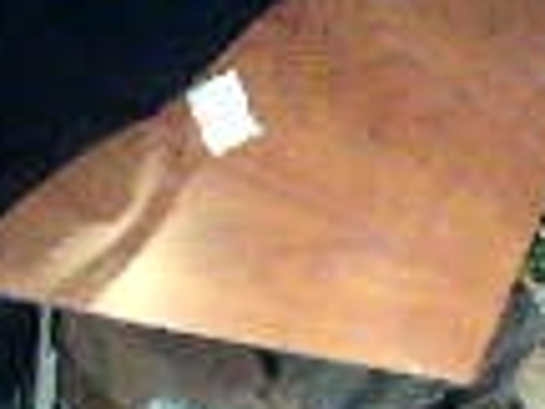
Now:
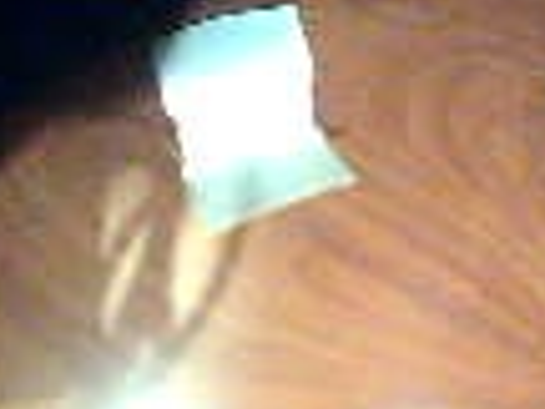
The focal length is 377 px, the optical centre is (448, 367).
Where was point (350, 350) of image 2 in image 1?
[194, 199]
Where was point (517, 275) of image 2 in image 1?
[290, 158]
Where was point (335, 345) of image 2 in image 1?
[186, 197]
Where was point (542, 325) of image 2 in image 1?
[320, 189]
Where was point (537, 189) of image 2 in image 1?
[294, 111]
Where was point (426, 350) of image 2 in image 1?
[236, 201]
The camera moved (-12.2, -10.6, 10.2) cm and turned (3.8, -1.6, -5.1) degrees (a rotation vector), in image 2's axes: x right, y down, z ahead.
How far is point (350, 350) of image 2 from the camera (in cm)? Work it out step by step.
Match in image 1: (194, 199)
Lens distortion: too large to triangulate
Depth ≈ 11.8 cm
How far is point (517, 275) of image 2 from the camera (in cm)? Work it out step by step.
Match in image 1: (290, 158)
Lens distortion: too large to triangulate
Depth ≈ 14.9 cm
